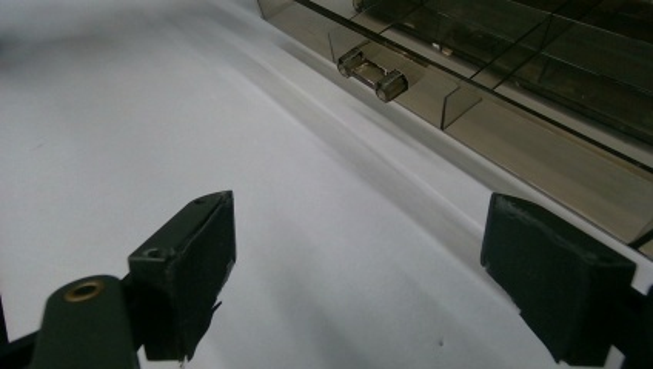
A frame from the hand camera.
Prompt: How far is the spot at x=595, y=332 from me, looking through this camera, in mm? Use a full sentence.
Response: From where the picture was taken, the spot at x=595, y=332 is about 61 mm away.

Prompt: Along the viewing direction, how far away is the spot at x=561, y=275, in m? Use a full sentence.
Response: The distance between the lens and the spot at x=561, y=275 is 0.065 m.

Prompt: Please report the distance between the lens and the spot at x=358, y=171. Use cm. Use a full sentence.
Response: Looking through the camera, the spot at x=358, y=171 is about 16.6 cm away.

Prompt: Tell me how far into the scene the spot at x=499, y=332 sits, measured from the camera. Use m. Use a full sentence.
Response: The spot at x=499, y=332 has a depth from the camera of 0.115 m.

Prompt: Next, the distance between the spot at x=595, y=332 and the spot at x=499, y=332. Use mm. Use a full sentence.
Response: Between the spot at x=595, y=332 and the spot at x=499, y=332, the distance is 59 mm.

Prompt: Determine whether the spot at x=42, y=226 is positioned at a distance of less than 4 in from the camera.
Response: no

